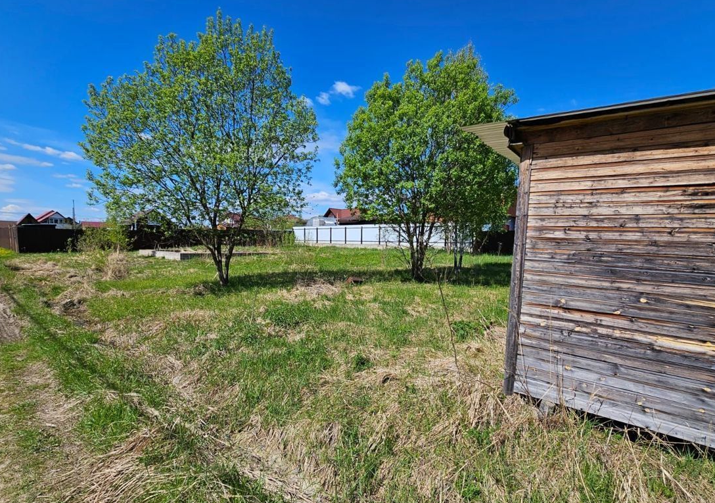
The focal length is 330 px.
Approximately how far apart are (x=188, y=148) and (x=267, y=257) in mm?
9731

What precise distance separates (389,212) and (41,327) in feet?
30.1

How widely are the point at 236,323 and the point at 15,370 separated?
290 cm

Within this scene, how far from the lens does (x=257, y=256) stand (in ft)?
61.2

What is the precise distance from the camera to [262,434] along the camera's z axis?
3.18m

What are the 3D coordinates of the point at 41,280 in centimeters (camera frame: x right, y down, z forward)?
(-1057, 98, 1127)

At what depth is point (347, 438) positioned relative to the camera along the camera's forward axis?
301 centimetres

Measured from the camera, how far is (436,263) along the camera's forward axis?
16050 millimetres

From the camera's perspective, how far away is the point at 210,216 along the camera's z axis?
32.3ft

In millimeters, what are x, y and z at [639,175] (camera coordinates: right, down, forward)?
(2540, -678, 2900)

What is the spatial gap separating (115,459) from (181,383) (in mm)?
1352

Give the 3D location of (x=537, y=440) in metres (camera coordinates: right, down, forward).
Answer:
(1.66, 1.73, 2.92)

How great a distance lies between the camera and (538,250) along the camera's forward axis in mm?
3426

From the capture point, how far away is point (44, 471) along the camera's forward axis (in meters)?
2.69

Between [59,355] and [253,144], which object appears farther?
[253,144]

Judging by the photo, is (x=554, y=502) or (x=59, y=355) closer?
(x=554, y=502)

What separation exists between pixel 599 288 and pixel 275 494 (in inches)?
131

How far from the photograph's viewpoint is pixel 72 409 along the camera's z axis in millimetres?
3544

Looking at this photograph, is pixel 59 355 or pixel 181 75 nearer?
pixel 59 355

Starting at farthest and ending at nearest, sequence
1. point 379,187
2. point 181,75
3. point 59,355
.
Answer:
point 379,187 > point 181,75 > point 59,355

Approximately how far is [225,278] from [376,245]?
18.9 meters

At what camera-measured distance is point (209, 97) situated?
367 inches

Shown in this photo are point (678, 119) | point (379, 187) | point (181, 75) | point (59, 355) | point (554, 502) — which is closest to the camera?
point (554, 502)
